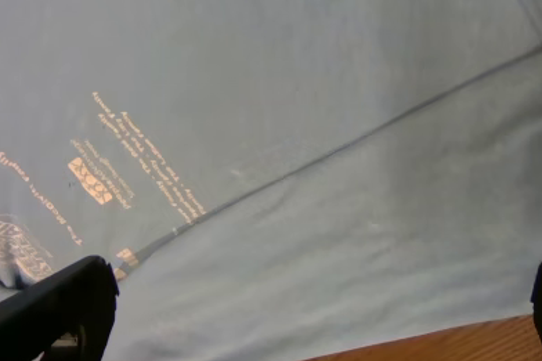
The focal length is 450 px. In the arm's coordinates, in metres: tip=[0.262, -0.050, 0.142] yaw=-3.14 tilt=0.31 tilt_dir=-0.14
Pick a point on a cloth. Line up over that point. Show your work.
Cloth: at (255, 86)
Going straight down, the gripper lands at: (415, 79)
Gap right in the image: about -0.091 m
Gap up in the image: about -0.014 m
Image right, in the arm's axes = (cos(yaw), sin(yaw)) = (cos(-3.14), sin(-3.14)) = (-1.000, -0.002)
Image up, in the arm's axes = (-sin(yaw), cos(yaw)) = (0.002, -1.000)
Move = gap right * image right + gap up * image up = -0.091 * (-1.000, -0.002) + (-0.014) * (0.002, -1.000) = (0.091, 0.014) m
New position = tip + move = (0.262, -0.050) + (0.091, 0.014) = (0.353, -0.036) m
Length of the move = sqrt(0.091^2 + 0.014^2) = 0.092 m
Lined up before the move (within 0.02 m)? 0.092 >= 0.02, so no
